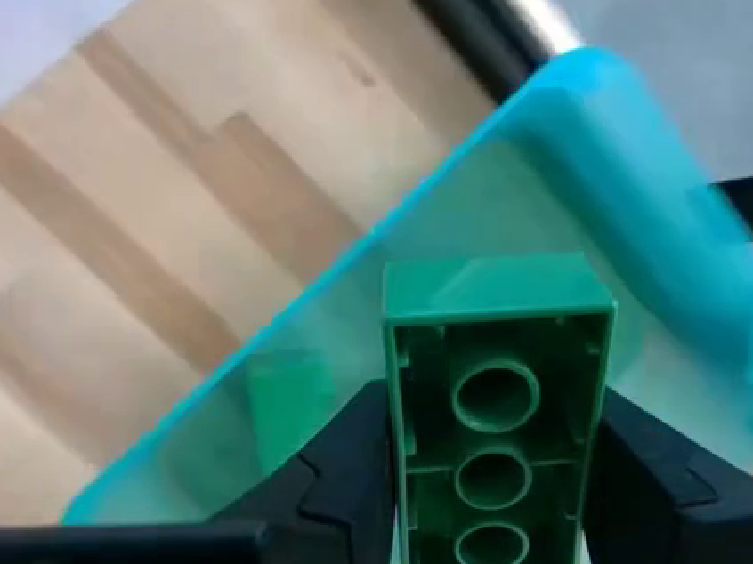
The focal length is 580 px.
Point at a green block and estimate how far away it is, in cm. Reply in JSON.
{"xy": [497, 321], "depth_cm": 8.2}
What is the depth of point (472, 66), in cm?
20.8
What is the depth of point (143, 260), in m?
0.18
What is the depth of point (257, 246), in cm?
19.3
